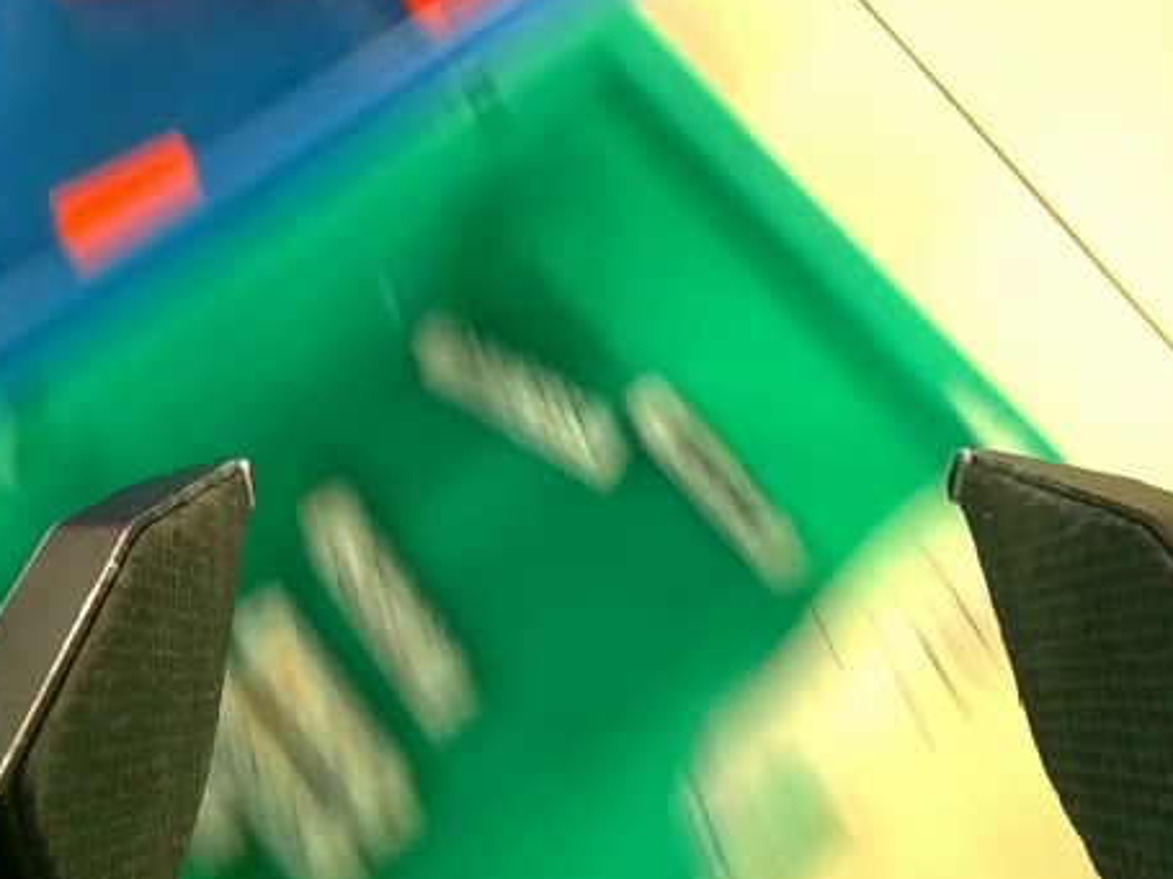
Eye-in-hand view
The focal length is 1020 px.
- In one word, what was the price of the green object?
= Unknown
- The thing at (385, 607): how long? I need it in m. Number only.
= 0.054
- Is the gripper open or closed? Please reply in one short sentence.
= The gripper is open.
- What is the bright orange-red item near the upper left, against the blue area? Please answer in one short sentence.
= It is a blurred, roughly rectangular orange-red piece whose exact identity is unclear.
